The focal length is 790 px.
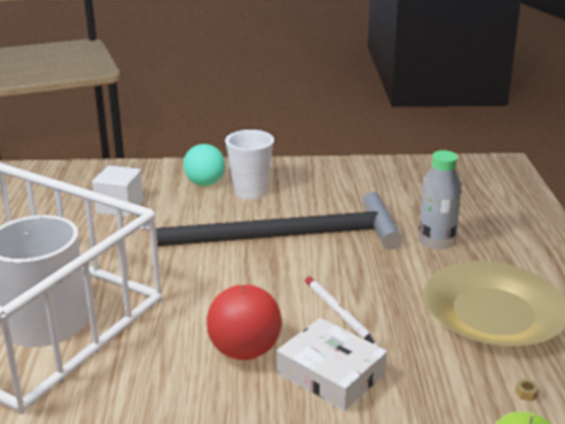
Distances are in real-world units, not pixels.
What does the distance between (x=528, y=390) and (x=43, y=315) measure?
1.618ft

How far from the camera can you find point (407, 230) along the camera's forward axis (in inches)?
41.38

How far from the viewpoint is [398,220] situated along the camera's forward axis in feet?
3.52

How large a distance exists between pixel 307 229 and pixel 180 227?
0.16 metres

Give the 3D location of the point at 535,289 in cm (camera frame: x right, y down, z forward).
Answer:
(29.2, 9.0, 90.9)

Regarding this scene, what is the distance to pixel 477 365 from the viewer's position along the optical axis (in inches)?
32.08

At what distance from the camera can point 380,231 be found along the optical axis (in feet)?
3.32

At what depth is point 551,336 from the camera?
82.4 centimetres

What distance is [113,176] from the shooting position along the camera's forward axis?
3.562 ft

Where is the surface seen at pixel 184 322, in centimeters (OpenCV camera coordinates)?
(-10.7, 12.1, 88.1)

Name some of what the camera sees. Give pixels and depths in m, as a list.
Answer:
- ball [204,165]: 1.128 m
- pen [340,309]: 0.884 m
- bottle [441,203]: 0.975 m

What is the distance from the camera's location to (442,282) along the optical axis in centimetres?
92.0

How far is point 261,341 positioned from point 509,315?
28.8 cm

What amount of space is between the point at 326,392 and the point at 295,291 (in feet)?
0.61

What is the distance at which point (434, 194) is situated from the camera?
3.195 ft
